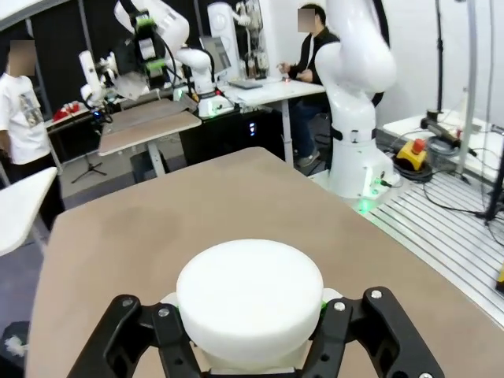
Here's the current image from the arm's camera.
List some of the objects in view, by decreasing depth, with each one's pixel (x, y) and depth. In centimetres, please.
black tripod: [91, 168]; 333.7 cm
white table: [49, 124]; 319.5 cm
computer monitor: [214, 46]; 234.1 cm
black trash bin: [142, 164]; 220.5 cm
laptop: [242, 84]; 214.9 cm
white table: [273, 90]; 188.8 cm
white table: [146, 124]; 174.3 cm
black tripod: [433, 115]; 94.1 cm
white table: [489, 145]; 78.6 cm
white table: [20, 202]; 75.7 cm
white table: [137, 240]; 49.2 cm

